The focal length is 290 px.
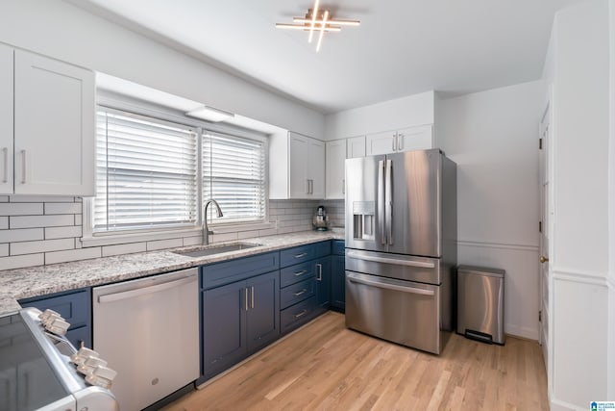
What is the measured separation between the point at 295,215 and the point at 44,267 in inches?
103

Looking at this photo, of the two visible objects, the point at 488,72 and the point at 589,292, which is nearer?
the point at 589,292

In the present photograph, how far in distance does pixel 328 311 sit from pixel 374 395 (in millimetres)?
1522

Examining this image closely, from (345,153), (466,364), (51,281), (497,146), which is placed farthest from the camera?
(345,153)

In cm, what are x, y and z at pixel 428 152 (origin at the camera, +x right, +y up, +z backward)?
(106, 46, -252)

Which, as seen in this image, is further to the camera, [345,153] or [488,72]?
[345,153]

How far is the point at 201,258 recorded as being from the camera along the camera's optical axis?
6.86 feet

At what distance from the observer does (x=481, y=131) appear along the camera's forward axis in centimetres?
308

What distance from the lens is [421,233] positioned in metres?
2.55

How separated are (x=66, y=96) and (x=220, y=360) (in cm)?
206

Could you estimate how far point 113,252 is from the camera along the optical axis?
2.17 meters

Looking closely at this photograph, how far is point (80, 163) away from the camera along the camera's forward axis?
178cm

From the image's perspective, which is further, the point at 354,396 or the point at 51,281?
the point at 354,396

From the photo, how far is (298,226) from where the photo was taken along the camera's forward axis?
3998 mm

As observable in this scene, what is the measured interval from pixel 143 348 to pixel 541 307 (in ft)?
10.9

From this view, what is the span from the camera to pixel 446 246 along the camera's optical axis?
2699mm

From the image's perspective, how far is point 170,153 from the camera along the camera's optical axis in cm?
263

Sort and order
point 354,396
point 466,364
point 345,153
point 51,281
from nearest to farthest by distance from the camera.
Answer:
1. point 51,281
2. point 354,396
3. point 466,364
4. point 345,153

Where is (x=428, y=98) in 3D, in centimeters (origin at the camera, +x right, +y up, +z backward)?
(130, 115, -310)

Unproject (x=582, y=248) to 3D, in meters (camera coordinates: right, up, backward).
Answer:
(1.64, -0.26, -1.71)

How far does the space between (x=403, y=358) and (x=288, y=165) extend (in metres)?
2.31

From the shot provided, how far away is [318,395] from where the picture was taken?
2.02 metres

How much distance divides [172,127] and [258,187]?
121cm
